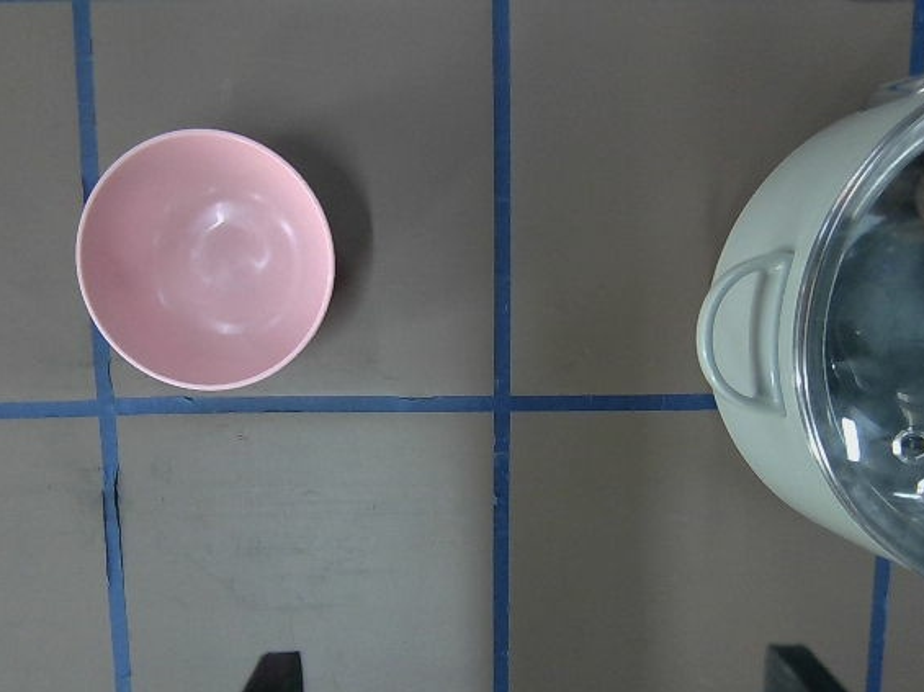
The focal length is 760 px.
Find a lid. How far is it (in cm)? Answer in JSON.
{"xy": [892, 326], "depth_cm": 41.5}
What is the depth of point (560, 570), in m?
0.473
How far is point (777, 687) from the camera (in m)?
0.139
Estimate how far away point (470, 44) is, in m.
0.434
